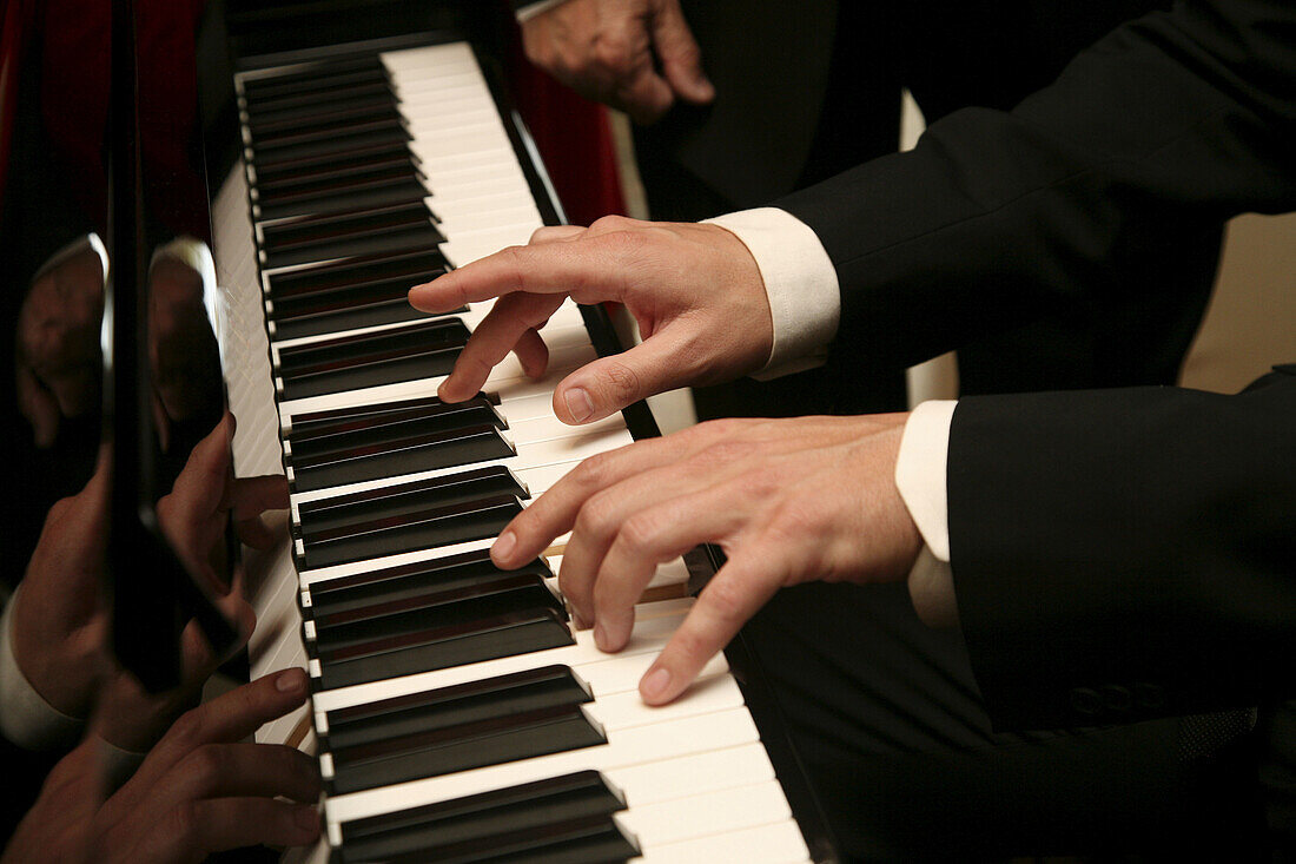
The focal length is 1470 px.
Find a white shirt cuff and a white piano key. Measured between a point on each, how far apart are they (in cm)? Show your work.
White shirt cuff: at (791, 285), depth ≈ 64.9 cm
White piano key: at (507, 666), depth ≈ 51.2 cm
Difference across the image ≈ 18.4 cm
Depth difference = 64.9 − 51.2 = 13.7 cm
Distance = √(difference across the image² + depth difference²) = √(18.4² + 13.7²) = 22.9 cm
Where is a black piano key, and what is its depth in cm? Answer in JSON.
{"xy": [464, 749], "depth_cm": 48.9}
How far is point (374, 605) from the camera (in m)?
0.531
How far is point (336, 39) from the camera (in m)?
0.848
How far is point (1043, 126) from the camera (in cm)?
70.1
